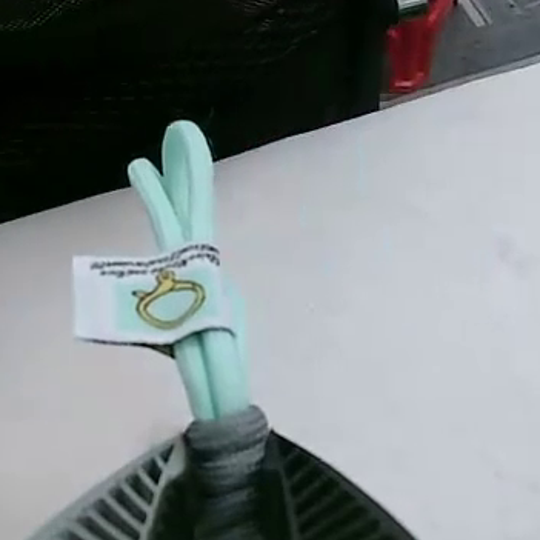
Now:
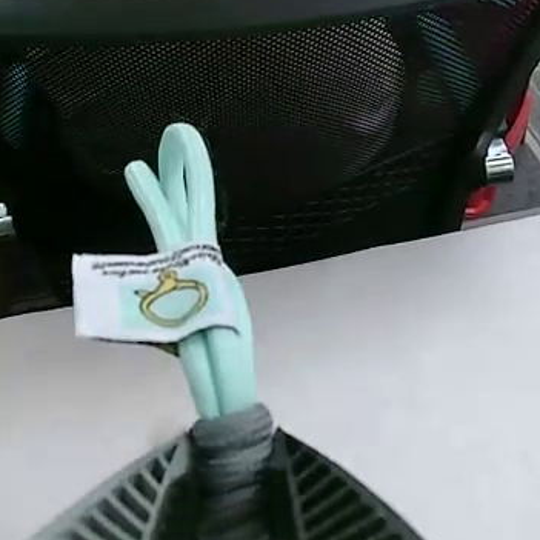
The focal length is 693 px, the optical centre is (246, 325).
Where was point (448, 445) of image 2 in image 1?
[380, 351]
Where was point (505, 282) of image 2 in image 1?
[433, 166]
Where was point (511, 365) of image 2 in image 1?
[443, 258]
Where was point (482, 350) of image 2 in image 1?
[411, 244]
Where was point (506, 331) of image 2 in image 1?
[437, 221]
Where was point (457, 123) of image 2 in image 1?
out of view
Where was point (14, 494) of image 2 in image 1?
out of view
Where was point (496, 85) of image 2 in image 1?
out of view
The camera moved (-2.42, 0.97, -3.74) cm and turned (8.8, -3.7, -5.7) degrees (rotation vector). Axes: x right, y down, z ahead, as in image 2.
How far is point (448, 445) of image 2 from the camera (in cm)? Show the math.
Same point in image 1: (380, 351)
Lens distortion: small
Corrected for the turn = (380, 351) rotated by (-8.8, 3.7, 5.7) degrees = (421, 476)
Shift in y = 476 - 445 = 31 px
Pixels from centre = 476 - 325 = 151 px
Depth = (focal length * move down - pixels from centre * move ahead) / shift = (693 * 0.97 - 151 * (-3.74)) / 31 = (672.21 - (-564.74)) / 31 = 1236.95 / 31 = 39.9 cm
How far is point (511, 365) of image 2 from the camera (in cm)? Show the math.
Same point in image 1: (443, 258)
Lens distortion: small
Corrected for the turn = (443, 258) rotated by (-8.8, 3.7, 5.7) degrees = (493, 387)
Shift in y = 387 - 365 = 22 px
Pixels from centre = 387 - 325 = 62 px
Depth = (focal length * move down - pixels from centre * move ahead) / shift = (693 * 0.97 - 62 * (-3.74)) / 22 = (672.21 - (-231.88)) / 22 = 904.09 / 22 = 41.1 cm
